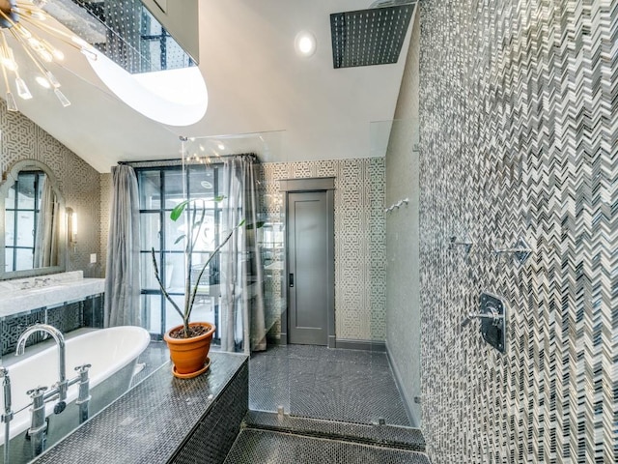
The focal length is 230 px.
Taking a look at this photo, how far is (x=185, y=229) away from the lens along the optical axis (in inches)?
102

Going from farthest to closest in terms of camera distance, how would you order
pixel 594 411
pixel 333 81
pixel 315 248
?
pixel 315 248 > pixel 333 81 > pixel 594 411

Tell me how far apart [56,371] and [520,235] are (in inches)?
106

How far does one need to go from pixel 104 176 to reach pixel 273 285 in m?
1.95

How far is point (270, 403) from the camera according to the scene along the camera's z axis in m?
1.87

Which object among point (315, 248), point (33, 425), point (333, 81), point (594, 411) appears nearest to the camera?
point (594, 411)

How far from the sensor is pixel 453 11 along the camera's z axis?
109cm

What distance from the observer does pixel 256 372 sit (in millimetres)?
2289

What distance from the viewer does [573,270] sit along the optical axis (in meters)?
0.49

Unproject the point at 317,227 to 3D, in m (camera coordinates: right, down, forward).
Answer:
(0.11, -0.06, 3.11)

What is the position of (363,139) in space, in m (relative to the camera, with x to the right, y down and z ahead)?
(0.64, -1.08, 2.70)

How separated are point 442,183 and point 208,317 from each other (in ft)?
9.08

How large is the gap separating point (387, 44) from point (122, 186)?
8.78 feet

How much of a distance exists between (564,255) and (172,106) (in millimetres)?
3582

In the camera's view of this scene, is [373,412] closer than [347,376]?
Yes

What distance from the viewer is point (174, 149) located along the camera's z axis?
2.91 m

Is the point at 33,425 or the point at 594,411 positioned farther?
the point at 33,425

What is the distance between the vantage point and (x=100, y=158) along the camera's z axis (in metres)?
2.16

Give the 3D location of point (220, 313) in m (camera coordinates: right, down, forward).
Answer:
(-1.06, 0.98, 2.76)

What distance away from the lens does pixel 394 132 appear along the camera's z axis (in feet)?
7.68

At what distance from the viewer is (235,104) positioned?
7.75 feet

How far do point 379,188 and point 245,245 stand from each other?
1.76 m

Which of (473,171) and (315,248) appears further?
(315,248)
